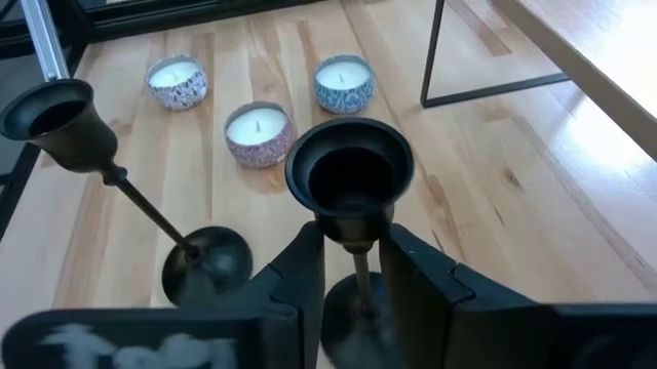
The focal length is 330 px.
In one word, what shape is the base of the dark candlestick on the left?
Round
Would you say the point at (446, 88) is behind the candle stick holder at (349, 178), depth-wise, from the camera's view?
yes
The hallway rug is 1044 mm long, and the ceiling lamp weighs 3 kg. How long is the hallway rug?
The hallway rug is 1044 mm long.
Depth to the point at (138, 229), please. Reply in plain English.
The camera is separated from the point at (138, 229) by 0.288 m.
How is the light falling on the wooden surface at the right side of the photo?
Bright light is reflecting off the wood there, leaving a strong glare.
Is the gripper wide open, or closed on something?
The gripper is closed on a dark candlestick.
